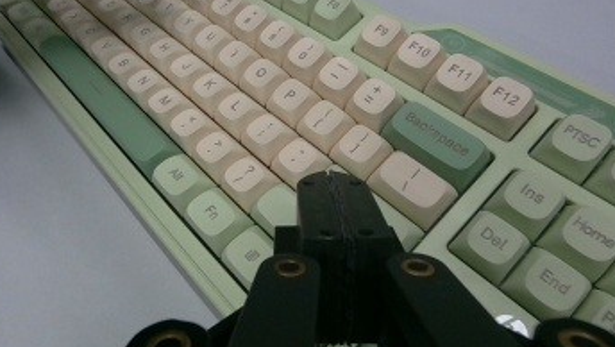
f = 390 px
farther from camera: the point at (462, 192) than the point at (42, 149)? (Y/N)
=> N
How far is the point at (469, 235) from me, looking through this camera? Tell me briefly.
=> Approximately 12.4cm.
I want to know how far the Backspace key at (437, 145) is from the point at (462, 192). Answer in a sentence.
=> The distance is about 1.8cm.
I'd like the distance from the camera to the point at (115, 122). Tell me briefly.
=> Somewhere near 17.0cm.
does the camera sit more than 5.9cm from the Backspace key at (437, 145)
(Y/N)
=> Y
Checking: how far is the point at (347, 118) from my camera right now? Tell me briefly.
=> About 15.3cm.
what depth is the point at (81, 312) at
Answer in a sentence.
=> The point at (81, 312) sits about 15.4cm away.
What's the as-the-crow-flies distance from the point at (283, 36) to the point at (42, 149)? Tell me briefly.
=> Best guess: 14.3cm.
